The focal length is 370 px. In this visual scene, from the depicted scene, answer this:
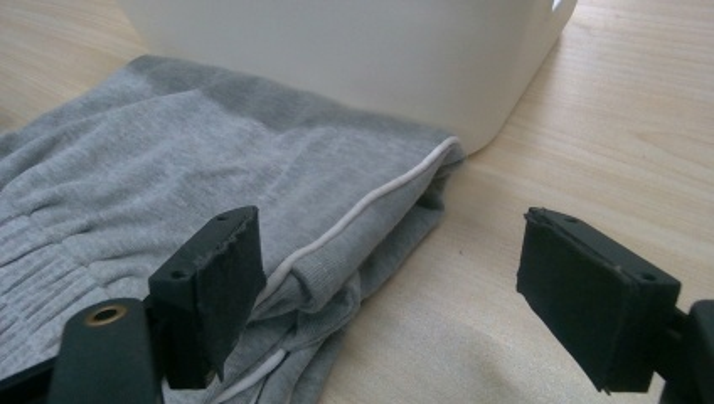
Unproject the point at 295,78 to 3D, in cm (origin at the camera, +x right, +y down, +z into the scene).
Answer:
(-3.4, -6.9, 20.3)

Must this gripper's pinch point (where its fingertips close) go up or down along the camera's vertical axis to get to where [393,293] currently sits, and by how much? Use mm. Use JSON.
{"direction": "down", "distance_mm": 30}

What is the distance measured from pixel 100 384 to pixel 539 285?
85mm

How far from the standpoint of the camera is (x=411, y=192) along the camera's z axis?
140 millimetres

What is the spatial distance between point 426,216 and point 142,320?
122mm

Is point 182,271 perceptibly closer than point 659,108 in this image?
Yes

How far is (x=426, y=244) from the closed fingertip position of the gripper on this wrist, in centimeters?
5.2

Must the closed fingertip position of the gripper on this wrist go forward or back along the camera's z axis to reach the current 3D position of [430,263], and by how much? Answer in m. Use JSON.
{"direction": "forward", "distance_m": 0.040}

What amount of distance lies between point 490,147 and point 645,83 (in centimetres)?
10.2

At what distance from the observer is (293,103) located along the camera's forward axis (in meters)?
0.207

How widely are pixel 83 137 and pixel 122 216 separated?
6.3cm

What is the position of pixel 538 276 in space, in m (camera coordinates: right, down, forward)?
(0.042, 0.017, 0.085)

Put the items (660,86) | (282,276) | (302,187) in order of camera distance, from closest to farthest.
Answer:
1. (282,276)
2. (302,187)
3. (660,86)

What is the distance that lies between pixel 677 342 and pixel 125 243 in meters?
0.197

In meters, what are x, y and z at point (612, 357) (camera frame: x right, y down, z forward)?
(0.044, 0.027, 0.063)

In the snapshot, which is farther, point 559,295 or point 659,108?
point 659,108

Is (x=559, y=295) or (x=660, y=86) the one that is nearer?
(x=559, y=295)

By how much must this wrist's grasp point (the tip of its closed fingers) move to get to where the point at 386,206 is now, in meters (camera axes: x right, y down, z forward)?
(0.002, -0.005, 0.016)

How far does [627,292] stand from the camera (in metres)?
0.060

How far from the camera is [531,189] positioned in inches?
6.68

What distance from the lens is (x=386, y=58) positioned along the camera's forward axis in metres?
0.155

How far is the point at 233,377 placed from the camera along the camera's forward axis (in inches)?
4.24

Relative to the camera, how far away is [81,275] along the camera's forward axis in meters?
0.165

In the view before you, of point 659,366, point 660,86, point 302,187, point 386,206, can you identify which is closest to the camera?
point 659,366

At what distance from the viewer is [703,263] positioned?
13.9cm

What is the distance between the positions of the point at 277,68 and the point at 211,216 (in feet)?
0.295

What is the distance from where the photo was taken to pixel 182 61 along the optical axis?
9.26 inches
